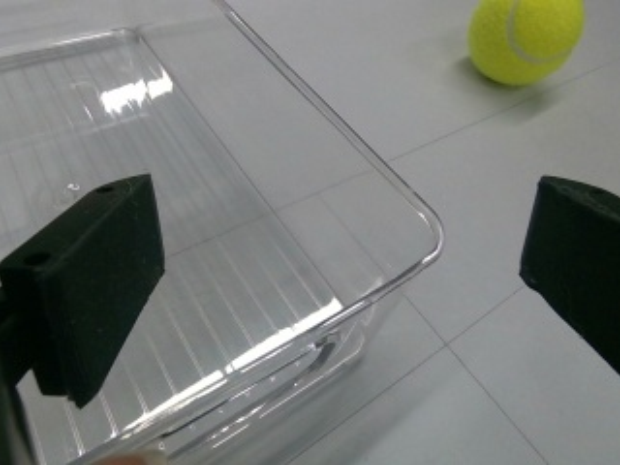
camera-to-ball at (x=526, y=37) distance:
24.4 cm
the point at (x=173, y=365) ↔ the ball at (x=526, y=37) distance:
25.6 cm
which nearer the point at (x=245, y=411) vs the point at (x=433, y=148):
the point at (x=245, y=411)
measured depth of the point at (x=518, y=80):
26.7 cm
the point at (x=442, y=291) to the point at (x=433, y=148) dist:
9.3 cm
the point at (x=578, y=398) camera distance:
16.2 cm
